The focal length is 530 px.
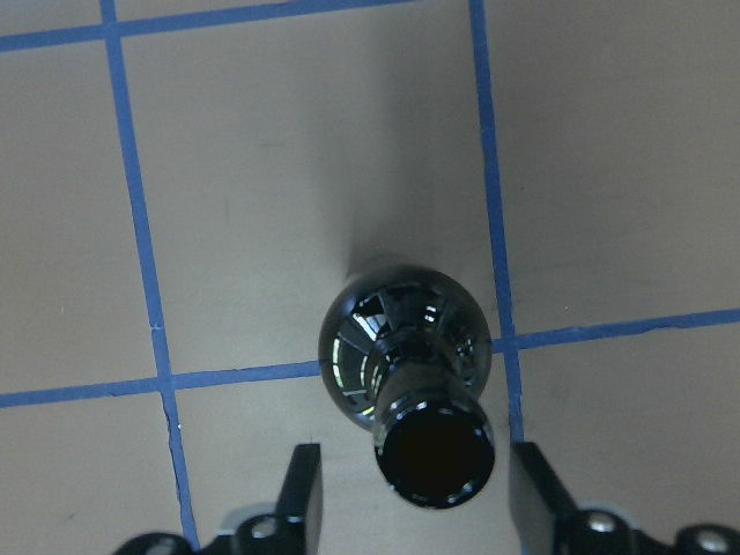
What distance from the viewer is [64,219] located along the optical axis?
36.1 centimetres

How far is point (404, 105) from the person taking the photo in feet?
1.166

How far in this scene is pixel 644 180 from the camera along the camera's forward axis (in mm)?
363

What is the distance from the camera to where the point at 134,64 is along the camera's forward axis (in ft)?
1.152

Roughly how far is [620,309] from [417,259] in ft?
0.477

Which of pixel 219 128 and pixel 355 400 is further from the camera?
pixel 219 128

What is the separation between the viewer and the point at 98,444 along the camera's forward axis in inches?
14.89

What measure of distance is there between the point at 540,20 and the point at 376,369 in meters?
0.283

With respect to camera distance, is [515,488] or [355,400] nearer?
[515,488]

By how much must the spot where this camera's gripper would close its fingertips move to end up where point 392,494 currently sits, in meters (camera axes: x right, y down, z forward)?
(0.001, 0.098, 0.224)

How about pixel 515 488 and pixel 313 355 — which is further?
pixel 313 355

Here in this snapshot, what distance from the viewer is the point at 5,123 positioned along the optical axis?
35.4 centimetres

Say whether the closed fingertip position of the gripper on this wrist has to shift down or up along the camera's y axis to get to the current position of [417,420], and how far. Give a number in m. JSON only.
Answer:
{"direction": "up", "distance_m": 0.026}

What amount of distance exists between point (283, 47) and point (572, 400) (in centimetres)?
31.2

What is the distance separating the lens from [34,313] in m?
0.368

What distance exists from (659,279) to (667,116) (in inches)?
4.34

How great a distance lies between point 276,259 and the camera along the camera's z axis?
0.365 meters

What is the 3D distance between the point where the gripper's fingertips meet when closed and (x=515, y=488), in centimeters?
2.9

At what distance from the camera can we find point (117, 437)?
1.239 feet

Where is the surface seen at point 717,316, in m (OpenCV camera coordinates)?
(0.240, 0.028, 0.373)

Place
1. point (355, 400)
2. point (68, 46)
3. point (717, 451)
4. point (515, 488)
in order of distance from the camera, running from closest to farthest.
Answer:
point (515, 488) < point (355, 400) < point (68, 46) < point (717, 451)

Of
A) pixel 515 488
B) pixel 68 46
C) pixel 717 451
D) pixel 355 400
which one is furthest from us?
pixel 717 451

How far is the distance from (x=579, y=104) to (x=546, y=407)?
20.9cm

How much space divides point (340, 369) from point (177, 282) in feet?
0.657

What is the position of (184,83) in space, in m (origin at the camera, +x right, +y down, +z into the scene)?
(-0.126, -0.127, 0.353)

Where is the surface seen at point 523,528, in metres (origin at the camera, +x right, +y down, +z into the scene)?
(0.040, 0.068, 0.144)

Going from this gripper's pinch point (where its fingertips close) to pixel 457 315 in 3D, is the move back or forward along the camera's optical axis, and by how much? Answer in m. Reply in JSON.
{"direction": "forward", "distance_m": 0.053}
